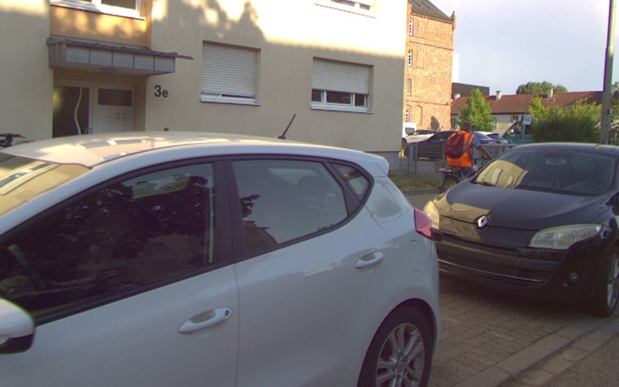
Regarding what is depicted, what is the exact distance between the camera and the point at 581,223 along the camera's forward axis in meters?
4.95

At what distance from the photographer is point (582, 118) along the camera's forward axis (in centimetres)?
2520

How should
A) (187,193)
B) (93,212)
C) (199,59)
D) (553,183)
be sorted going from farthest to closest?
(199,59) > (553,183) > (187,193) > (93,212)

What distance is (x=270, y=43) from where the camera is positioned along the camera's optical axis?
13693 mm

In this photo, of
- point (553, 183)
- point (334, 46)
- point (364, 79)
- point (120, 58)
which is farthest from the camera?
point (364, 79)

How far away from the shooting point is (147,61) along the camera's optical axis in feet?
34.1

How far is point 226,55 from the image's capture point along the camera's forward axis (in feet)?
42.8

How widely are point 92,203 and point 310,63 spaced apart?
39.5 ft

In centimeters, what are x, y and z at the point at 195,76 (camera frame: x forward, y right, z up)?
(1239, -264, 262)

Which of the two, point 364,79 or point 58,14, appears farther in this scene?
point 364,79

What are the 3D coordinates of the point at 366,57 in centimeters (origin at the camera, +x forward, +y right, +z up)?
(1608, 165, 386)

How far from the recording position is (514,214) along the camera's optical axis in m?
5.09

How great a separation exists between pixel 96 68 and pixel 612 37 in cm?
1912

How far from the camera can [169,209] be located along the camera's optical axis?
3.68m

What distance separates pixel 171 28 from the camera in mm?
11827

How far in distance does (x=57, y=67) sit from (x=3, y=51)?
117 cm

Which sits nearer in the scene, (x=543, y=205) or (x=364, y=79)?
(x=543, y=205)

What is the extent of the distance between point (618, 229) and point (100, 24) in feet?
32.8

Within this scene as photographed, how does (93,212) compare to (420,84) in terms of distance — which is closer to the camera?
(93,212)

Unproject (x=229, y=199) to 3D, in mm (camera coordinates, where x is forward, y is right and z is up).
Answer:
(3567, -523, -36)

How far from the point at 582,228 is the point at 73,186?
4444 millimetres

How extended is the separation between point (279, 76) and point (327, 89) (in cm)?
192

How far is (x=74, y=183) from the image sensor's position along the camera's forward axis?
183 centimetres
